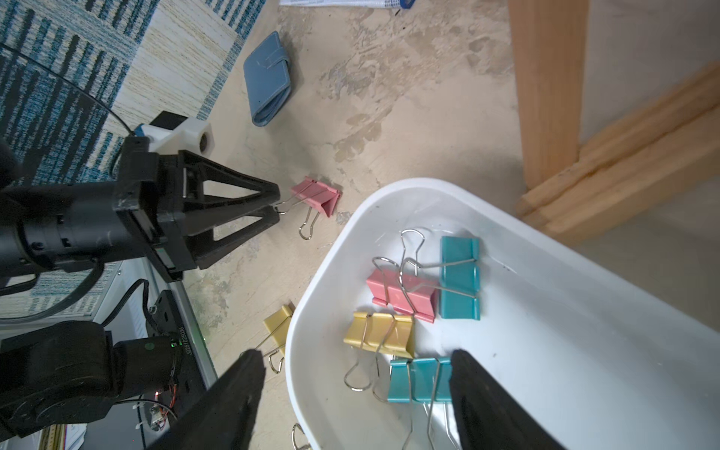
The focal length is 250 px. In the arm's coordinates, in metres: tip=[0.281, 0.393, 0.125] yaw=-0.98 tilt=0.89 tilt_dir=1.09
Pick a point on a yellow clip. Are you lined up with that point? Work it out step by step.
Yellow clip: pixel (398, 345)
Going straight down, the gripper lands at: (433, 336)
Gap right in the picture: about -0.021 m
Gap up in the picture: about -0.005 m
Picture right, in the arm's axes = (cos(yaw), sin(yaw)) = (cos(-0.98), sin(-0.98)) = (0.557, -0.830)
Picture up, in the arm's axes = (-sin(yaw), cos(yaw)) = (0.830, 0.557)
Move = gap right * picture right + gap up * picture up = -0.021 * (0.557, -0.830) + (-0.005) * (0.830, 0.557) = (-0.016, 0.015) m
Target = tip + move = (0.281, 0.393) + (-0.016, 0.015) = (0.265, 0.408) m
Distance to move = sqrt((-0.016)^2 + 0.015^2) = 0.022 m
Lined up (within 0.02 m)? 0.022 >= 0.02, so no
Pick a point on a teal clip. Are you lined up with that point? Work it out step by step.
Teal clip: pixel (458, 275)
Going straight down, the gripper lands at: (433, 336)
Gap right in the picture: about 0.025 m
Gap up in the picture: about 0.039 m
Picture right, in the arm's axes = (cos(yaw), sin(yaw)) = (cos(-0.98), sin(-0.98)) = (0.557, -0.830)
Picture up, in the arm's axes = (-sin(yaw), cos(yaw)) = (0.830, 0.557)
Move = gap right * picture right + gap up * picture up = 0.025 * (0.557, -0.830) + 0.039 * (0.830, 0.557) = (0.046, 0.001) m
Target = tip + move = (0.281, 0.393) + (0.046, 0.001) = (0.327, 0.394) m
Distance to move = sqrt(0.046^2 + 0.001^2) = 0.046 m
Lined up (within 0.02 m)? 0.046 >= 0.02, so no
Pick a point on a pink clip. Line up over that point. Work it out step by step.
Pink clip: pixel (321, 195)
Going straight down, the gripper lands at: (433, 336)
Gap right in the picture: about -0.100 m
Gap up in the picture: about 0.119 m
Picture right, in the arm's axes = (cos(yaw), sin(yaw)) = (cos(-0.98), sin(-0.98)) = (0.557, -0.830)
Picture up, in the arm's axes = (-sin(yaw), cos(yaw)) = (0.830, 0.557)
Move = gap right * picture right + gap up * picture up = -0.100 * (0.557, -0.830) + 0.119 * (0.830, 0.557) = (0.043, 0.149) m
Target = tip + move = (0.281, 0.393) + (0.043, 0.149) = (0.324, 0.542) m
Distance to move = sqrt(0.043^2 + 0.149^2) = 0.155 m
Already lined up (within 0.02 m)? 0.155 >= 0.02, so no
